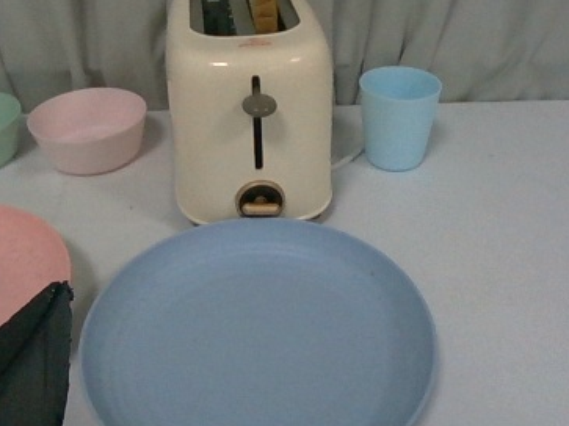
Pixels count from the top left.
lateral correction for the blue plate at pixel 257,350: Left 3 mm.
Wrist image vertical direction from the tool axis for the blue plate at pixel 257,350: Down.
